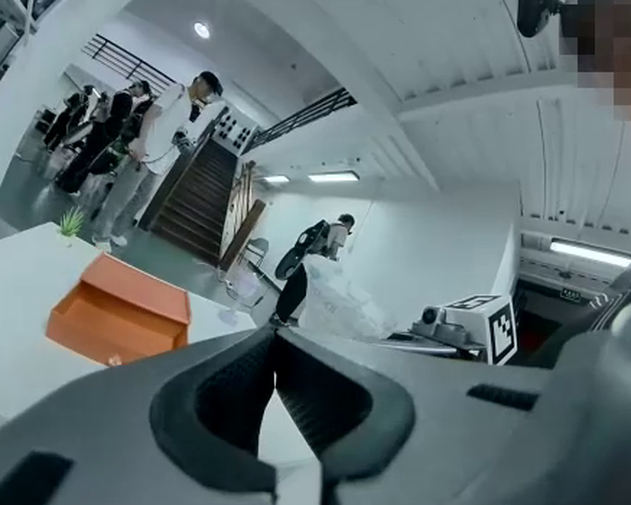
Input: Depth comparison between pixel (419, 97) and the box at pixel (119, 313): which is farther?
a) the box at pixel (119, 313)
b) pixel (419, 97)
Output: b
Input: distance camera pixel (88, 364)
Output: 0.2 metres
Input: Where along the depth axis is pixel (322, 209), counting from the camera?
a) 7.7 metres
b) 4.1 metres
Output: b
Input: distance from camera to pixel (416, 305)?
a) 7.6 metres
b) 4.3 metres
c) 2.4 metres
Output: c
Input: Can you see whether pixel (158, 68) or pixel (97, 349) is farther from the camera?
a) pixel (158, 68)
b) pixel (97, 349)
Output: a
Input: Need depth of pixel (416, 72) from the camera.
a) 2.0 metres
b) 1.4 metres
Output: b
